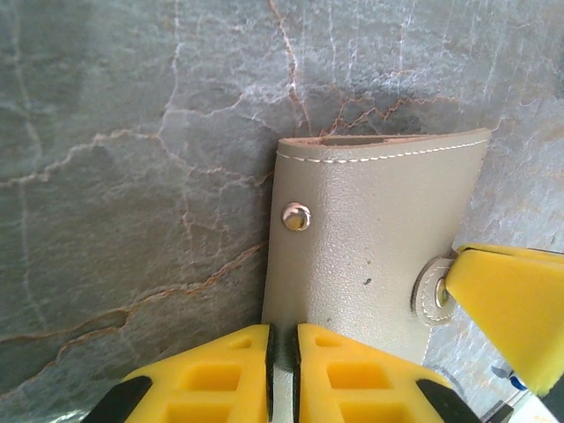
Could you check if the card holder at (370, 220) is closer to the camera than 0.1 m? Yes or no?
Yes
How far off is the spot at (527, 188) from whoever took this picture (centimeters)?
20.1 cm from the camera.
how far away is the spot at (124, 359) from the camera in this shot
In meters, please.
0.074 m or so.
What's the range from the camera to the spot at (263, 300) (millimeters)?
92 mm or so.
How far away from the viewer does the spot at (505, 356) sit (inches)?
It's roughly 3.8 in from the lens.
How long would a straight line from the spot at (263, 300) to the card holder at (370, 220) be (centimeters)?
approx 3.4 cm
